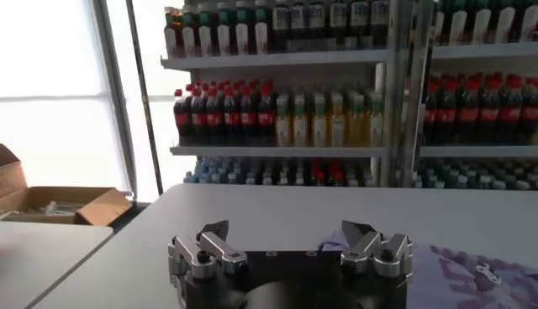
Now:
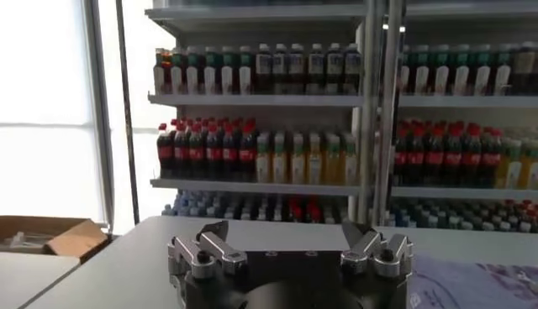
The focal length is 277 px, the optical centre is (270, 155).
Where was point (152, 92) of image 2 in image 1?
[165, 57]
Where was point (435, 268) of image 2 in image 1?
[480, 231]
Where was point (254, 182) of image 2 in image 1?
[274, 146]
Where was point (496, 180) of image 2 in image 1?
[535, 135]
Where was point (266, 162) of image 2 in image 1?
[286, 125]
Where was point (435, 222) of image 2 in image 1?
[465, 182]
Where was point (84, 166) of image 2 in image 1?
[103, 137]
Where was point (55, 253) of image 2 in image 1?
[85, 220]
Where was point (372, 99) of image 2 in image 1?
[399, 53]
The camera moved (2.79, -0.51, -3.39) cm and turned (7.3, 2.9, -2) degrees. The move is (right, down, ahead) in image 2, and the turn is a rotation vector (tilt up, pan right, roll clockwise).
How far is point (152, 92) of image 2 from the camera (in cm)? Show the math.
In image 1: (165, 57)
Lens distortion: small
Without the rotation = (165, 57) rotated by (-7.3, -2.9, 2) degrees = (156, 90)
Parallax in x = 156 - 152 = 4 px, too small to triangulate
Depth by eye ~ 116.9 cm
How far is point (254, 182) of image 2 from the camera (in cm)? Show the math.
In image 1: (274, 146)
Lens distortion: small
Without the rotation = (274, 146) rotated by (-7.3, -2.9, 2) degrees = (260, 181)
Parallax in x = 260 - 254 = 6 px, too small to triangulate
Depth by eye ~ 114.6 cm
